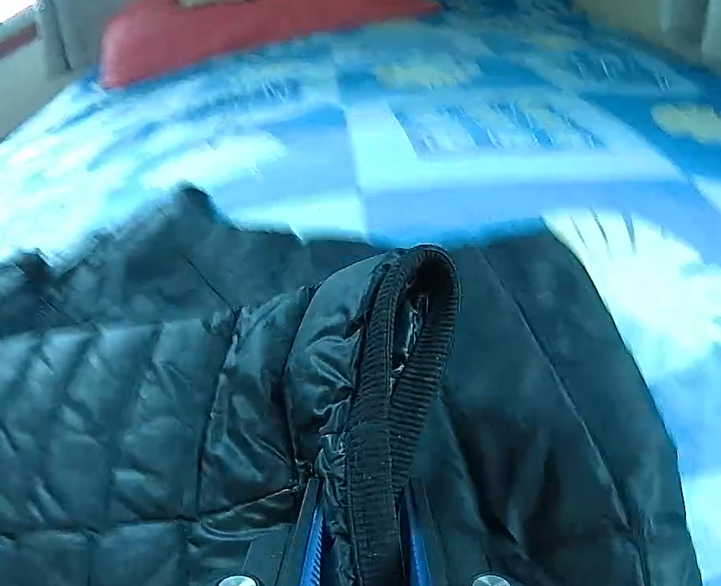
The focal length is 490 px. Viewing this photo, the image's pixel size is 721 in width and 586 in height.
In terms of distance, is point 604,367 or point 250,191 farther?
point 250,191

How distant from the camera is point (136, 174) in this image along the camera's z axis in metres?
0.459

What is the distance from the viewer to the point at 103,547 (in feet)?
0.418

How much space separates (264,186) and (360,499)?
309 millimetres

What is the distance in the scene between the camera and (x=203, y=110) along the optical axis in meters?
0.600

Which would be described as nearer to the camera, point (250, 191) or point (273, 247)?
point (273, 247)

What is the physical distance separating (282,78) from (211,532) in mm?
649

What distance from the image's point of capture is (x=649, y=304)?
0.709ft

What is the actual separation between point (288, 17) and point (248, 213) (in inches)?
33.83

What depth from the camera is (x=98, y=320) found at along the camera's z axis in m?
0.240

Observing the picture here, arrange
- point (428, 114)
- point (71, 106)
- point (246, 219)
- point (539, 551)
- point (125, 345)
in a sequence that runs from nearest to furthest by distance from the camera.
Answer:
point (539, 551), point (125, 345), point (246, 219), point (428, 114), point (71, 106)

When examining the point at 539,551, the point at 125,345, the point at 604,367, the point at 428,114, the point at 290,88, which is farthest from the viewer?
the point at 290,88

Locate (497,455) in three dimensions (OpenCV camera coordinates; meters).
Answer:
(0.039, 0.045, 0.129)

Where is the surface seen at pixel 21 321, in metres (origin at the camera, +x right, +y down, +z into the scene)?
(-0.212, 0.009, 0.253)

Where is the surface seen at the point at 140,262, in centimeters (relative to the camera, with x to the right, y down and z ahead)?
(-13.0, -2.1, 27.0)

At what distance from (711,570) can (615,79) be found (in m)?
0.584

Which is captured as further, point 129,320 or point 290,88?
point 290,88

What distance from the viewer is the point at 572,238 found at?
0.263 meters

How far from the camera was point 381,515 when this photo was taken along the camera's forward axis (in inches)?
3.51

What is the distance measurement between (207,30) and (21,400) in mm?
1049

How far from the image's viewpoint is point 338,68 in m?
0.641

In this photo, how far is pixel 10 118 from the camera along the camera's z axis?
144.0 cm

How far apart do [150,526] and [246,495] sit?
0.035m
